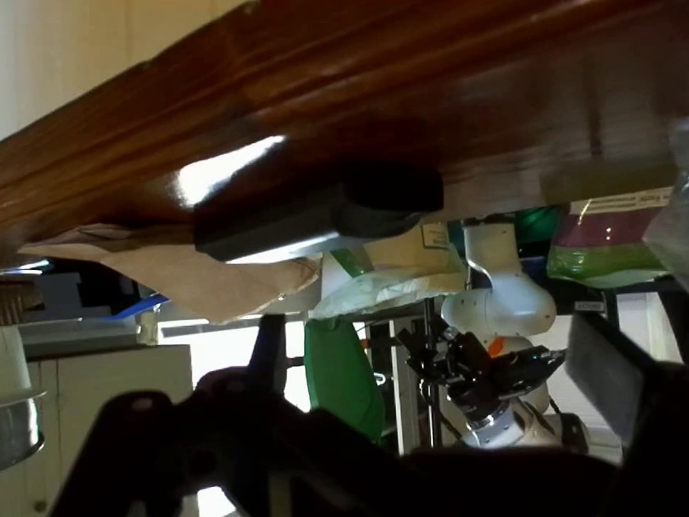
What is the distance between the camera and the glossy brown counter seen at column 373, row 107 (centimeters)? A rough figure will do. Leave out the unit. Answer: 16
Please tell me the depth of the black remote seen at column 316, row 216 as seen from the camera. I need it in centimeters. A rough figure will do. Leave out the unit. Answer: 22
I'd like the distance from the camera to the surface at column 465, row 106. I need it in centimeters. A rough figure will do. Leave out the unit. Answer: 16
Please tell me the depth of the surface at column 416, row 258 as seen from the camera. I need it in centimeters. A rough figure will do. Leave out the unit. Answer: 68
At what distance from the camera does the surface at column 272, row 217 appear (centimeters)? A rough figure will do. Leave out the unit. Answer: 24
